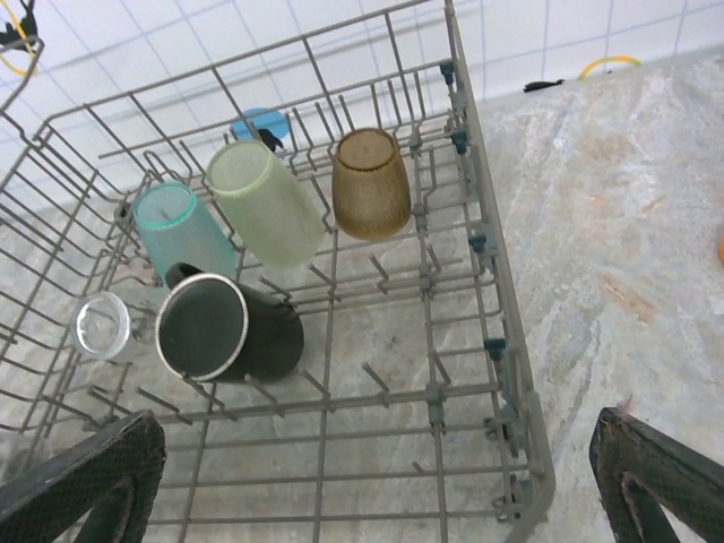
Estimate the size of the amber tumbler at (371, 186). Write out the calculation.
Physical size ≈ 9.4 cm
Opposite edges: (371, 129), (371, 240)
Size in the image = 240 − 129 = 111 px
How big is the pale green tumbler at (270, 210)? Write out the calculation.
Physical size ≈ 12.8 cm
Opposite edges: (227, 146), (304, 262)
Size in the image = √((304 − 227)² + (262 − 146)²) = 139 px
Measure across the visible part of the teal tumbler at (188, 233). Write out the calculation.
Physical size ≈ 6.6 cm
Opposite edges: (149, 254), (215, 220)
Size in the image = √((215 − 149)² + (254 − 220)²) = 74 px
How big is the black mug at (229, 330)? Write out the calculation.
Physical size ≈ 12.2 cm
Opposite edges: (159, 314), (302, 347)
Size in the image = √((302 − 159)² + (347 − 314)²) = 147 px
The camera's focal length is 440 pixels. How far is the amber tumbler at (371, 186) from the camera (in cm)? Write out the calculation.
Depth = focal length × physical size / size in the image = 440 × 9.4 / 111 = 37.3 cm
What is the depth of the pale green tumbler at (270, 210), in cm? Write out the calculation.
Depth = focal length × physical size / size in the image = 440 × 12.8 / 139 = 40.5 cm
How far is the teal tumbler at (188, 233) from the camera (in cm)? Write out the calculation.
Depth = focal length × physical size / size in the image = 440 × 6.6 / 74 = 39.2 cm
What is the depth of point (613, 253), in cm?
39.1
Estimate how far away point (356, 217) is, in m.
0.377
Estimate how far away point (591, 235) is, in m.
0.408
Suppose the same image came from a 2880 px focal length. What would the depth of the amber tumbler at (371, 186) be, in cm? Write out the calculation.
Depth = focal length × physical size / size in the image = 2880 × 9.4 / 111 = 243.9 cm
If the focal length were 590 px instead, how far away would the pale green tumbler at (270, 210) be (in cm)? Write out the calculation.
Depth = focal length × physical size / size in the image = 590 × 12.8 / 139 = 54.3 cm
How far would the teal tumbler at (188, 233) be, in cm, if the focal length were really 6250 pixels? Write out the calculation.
Depth = focal length × physical size / size in the image = 6250 × 6.6 / 74 = 557.4 cm
